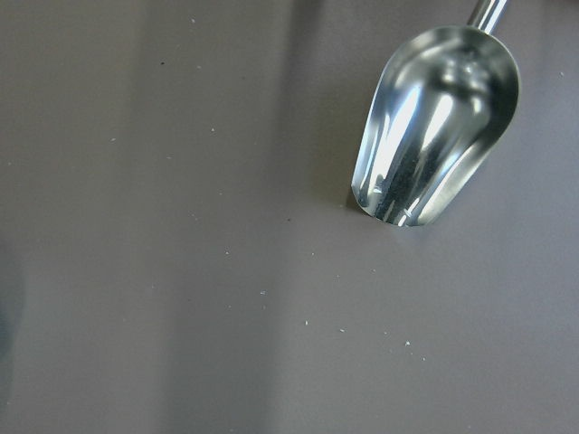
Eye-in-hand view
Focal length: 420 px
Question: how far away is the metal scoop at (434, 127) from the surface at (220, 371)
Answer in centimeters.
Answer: About 25.6 centimeters, straight-line.

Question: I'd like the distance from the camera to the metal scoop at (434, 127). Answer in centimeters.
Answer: 31.4 centimeters from the camera.

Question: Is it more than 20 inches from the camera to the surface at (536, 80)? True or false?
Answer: False.

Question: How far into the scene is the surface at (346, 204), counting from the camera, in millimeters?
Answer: 340 millimeters or so.

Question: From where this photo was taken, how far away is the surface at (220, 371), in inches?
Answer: I'd say 13.4 inches.

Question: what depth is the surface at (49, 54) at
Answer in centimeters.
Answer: Looks like 35.6 centimeters.

